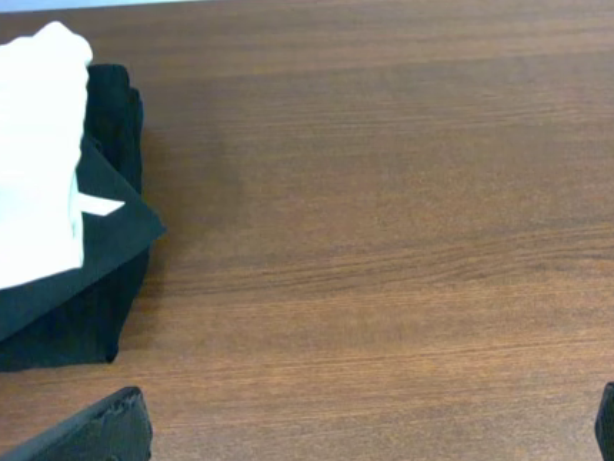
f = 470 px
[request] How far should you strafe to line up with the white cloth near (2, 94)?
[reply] 0.276 metres to the left
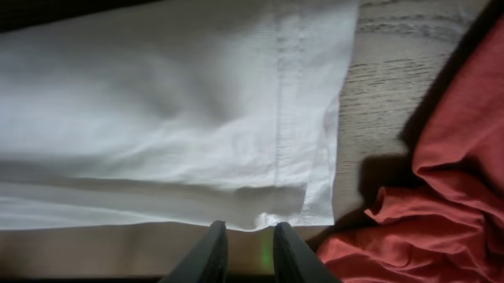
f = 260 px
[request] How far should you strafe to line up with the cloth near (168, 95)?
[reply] 0.035 metres to the left
